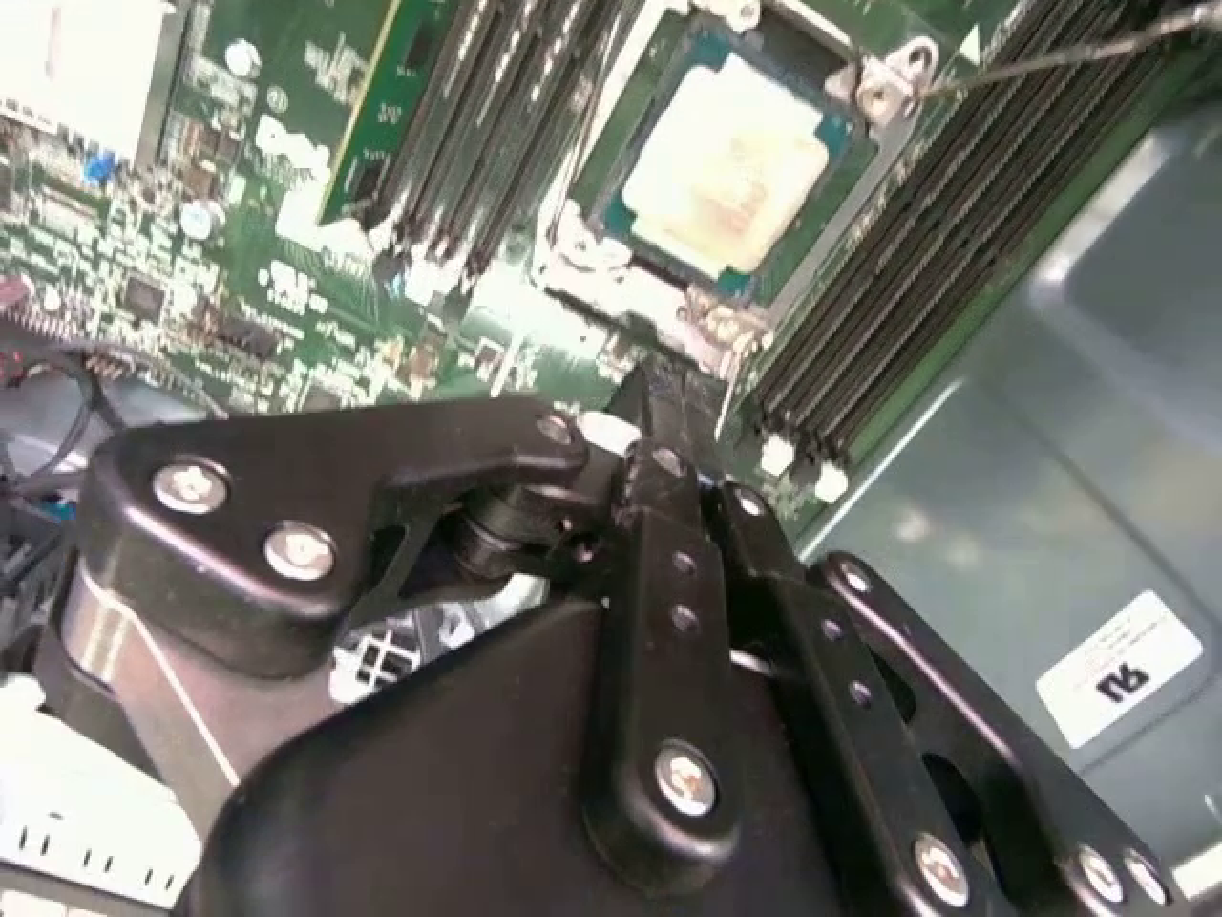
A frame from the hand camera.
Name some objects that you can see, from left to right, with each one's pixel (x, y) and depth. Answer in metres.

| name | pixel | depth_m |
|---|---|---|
| black cable | [33, 486] | 0.232 |
| black cable | [37, 358] | 0.226 |
| white plastic part | [71, 810] | 0.221 |
| green circuit board | [226, 260] | 0.217 |
| black RAM slot | [415, 161] | 0.199 |
| white plastic part | [778, 455] | 0.227 |
| white plastic part | [831, 484] | 0.232 |
| black RAM slot | [1049, 25] | 0.181 |

